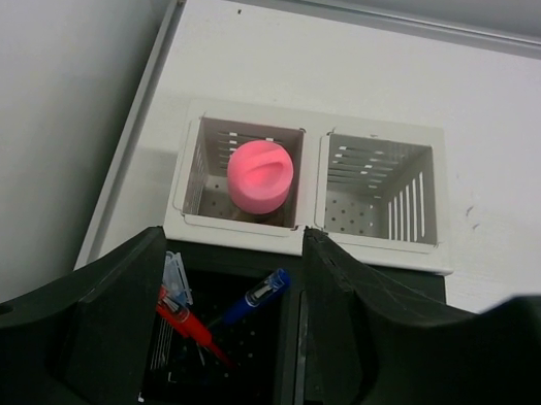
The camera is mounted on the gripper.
Input: In gripper-forward terms, how far away is the adjoining white bin seen at (384, 247) from the tips? Measure in centimeters.
Output: 5.3 cm
Input: I need the distance between the fingertips and the black organizer seen at (288, 350). Measure in centimeters.
Output: 11.7 cm
Input: Horizontal alignment with the red pen seen at (185, 324) requires moving which way, left or right?
Output: left
Input: Determine the axial distance between the fingertips and the blue pen seen at (256, 297). Measure in centimeters.
Output: 2.5 cm
Input: quick check: the blue pen seen at (256, 297) left or right of the tool tip
Output: right
Input: Camera-to-red pen seen at (185, 324) range? Measure in centimeters.
Output: 24.3 cm
